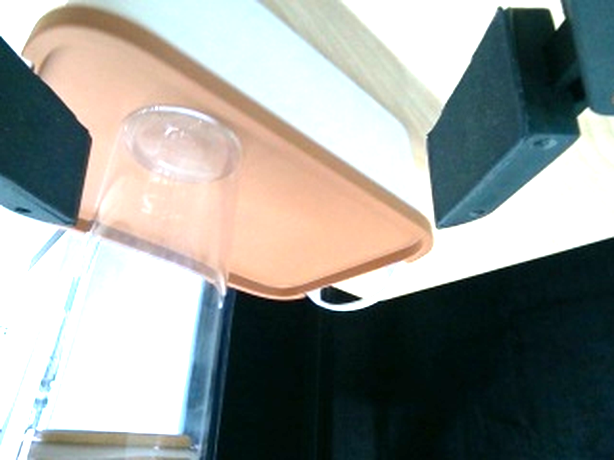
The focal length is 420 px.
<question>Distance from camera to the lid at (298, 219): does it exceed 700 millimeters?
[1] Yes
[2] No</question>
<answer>2</answer>
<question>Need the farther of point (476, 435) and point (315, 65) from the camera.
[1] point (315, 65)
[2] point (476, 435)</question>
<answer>2</answer>
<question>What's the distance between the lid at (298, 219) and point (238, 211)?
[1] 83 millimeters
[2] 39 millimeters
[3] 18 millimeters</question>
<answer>2</answer>
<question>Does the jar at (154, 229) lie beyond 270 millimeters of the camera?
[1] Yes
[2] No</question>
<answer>2</answer>
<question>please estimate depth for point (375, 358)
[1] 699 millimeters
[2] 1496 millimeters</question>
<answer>2</answer>
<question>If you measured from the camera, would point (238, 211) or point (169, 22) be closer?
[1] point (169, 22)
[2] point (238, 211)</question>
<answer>1</answer>
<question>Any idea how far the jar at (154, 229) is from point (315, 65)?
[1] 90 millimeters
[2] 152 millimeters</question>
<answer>2</answer>
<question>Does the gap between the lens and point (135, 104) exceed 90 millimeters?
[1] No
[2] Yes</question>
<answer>2</answer>
